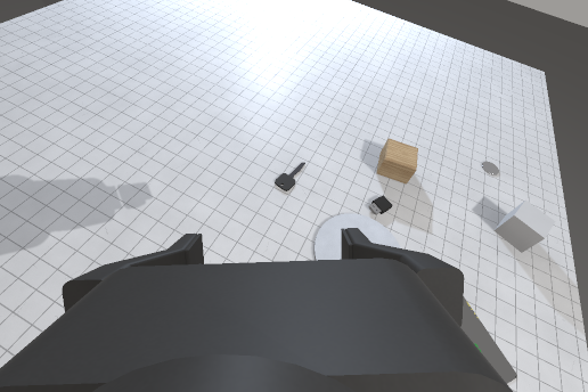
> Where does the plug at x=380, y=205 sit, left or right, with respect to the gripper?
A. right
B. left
A
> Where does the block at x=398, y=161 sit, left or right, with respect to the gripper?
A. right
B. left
A
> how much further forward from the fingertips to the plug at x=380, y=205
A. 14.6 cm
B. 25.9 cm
B
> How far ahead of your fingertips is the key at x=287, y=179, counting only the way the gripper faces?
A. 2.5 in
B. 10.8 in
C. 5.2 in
B
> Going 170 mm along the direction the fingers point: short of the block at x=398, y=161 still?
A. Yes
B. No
A
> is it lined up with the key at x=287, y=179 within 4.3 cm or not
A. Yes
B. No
A
